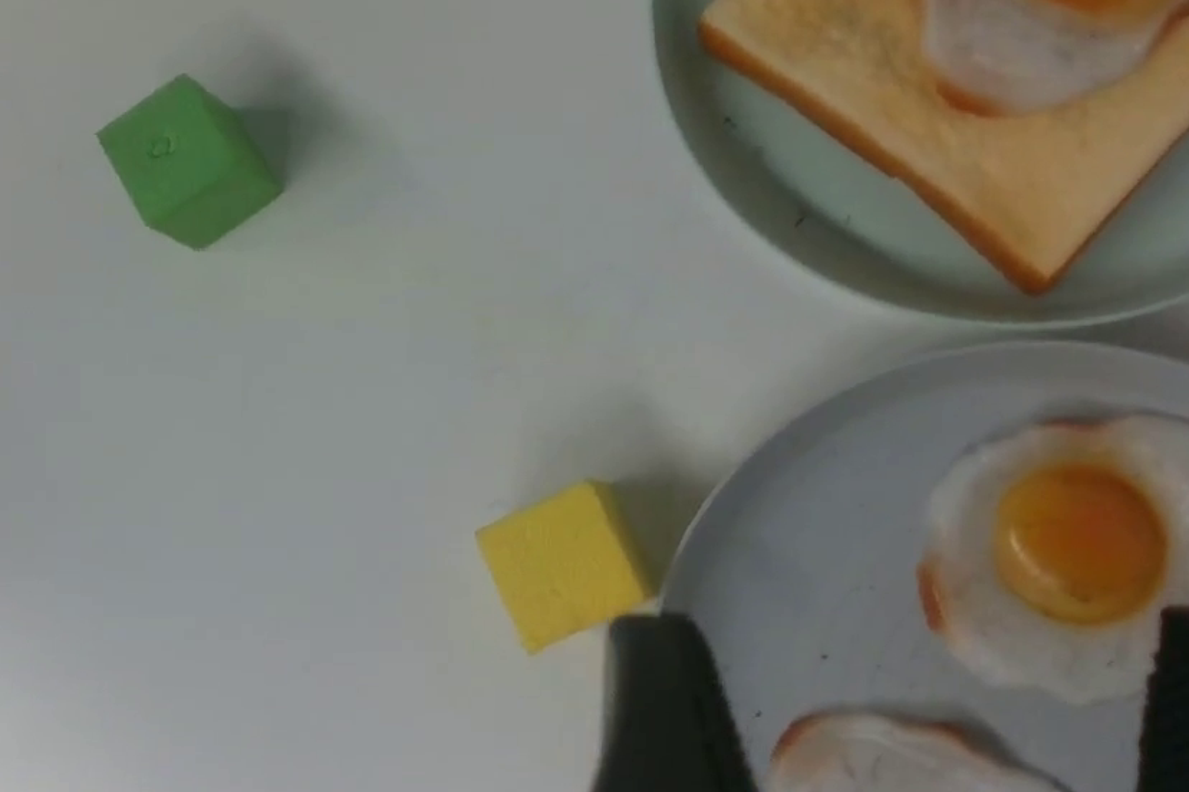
Say someone nudges the fried egg at <1122, 517> straight toward the middle of the picture. Would it slide left or right? -> left
Should the camera swing left or right to carry the fried egg at <1122, 517> away from the centre of the view? -> left
Would a gripper entering from the right border of the photo reach the green cube at <184, 155> sooner than one entering from the left border? -> no
Which is nearer to bumping into the bottom border of the picture: the green cube at <184, 155> or the fried egg at <1122, 517>? -> the fried egg
